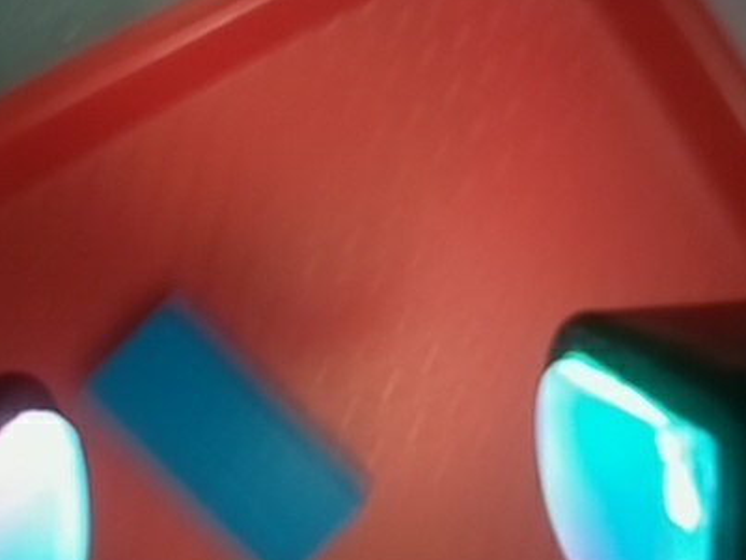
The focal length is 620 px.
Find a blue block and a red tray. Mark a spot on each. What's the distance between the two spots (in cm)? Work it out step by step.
Blue block: pixel (243, 454), depth ≈ 13.7 cm
Red tray: pixel (463, 120), depth ≈ 15.4 cm
Offset in the image plane ≈ 9.4 cm
Depth offset = 15.4 - 13.7 = 1.7 cm
Distance = √(offset in the image plane² + depth offset²) = √(9.4² + 1.7²) = 9.6 cm
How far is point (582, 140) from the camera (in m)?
0.157
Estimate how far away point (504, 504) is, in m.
0.143
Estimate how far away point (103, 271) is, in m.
0.140
